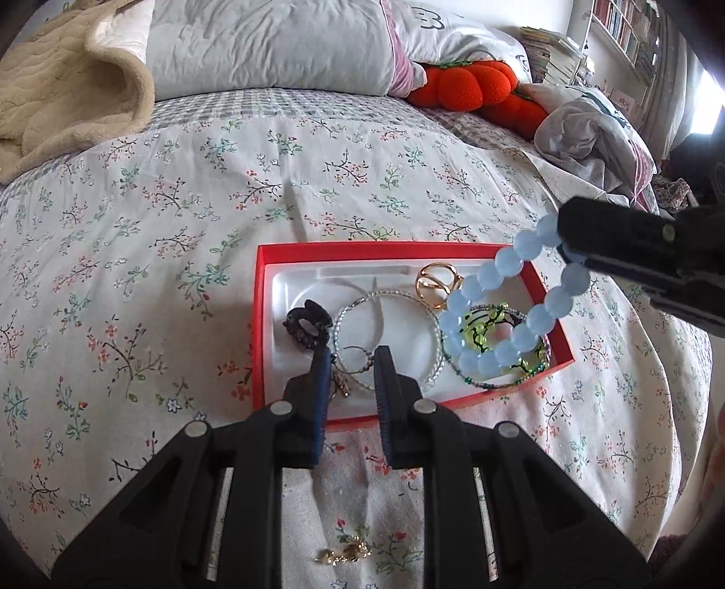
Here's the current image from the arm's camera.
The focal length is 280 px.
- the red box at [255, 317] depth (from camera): 11.8 centimeters
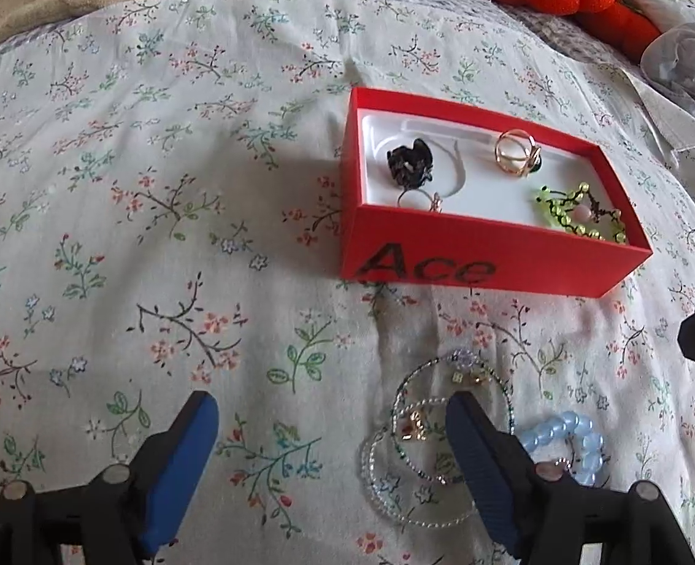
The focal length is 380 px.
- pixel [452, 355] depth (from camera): 17.7 centimeters
